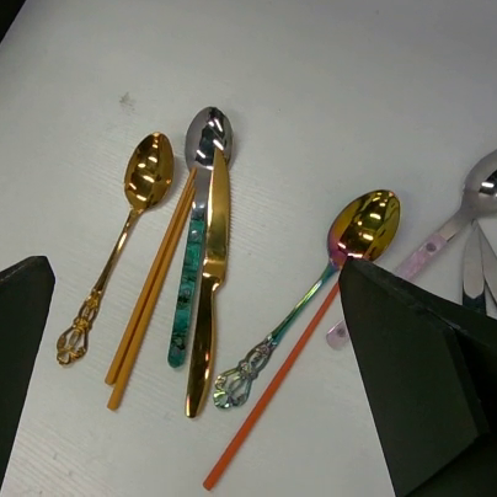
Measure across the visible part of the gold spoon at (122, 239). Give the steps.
True size ≈ 19.6 cm
Edges: (75, 360), (164, 135)
Size in the image = √((164 - 75)² + (360 - 135)²) = 242 px
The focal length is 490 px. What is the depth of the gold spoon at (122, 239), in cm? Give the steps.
Distance = focal length × true size / size in the image = 490 × 19.6 / 242 = 39.7 cm
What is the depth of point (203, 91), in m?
0.443
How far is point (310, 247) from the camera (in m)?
0.383
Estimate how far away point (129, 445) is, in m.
0.362
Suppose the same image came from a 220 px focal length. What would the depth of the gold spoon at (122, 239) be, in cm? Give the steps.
Distance = focal length × true size / size in the image = 220 × 19.6 / 242 = 17.8 cm
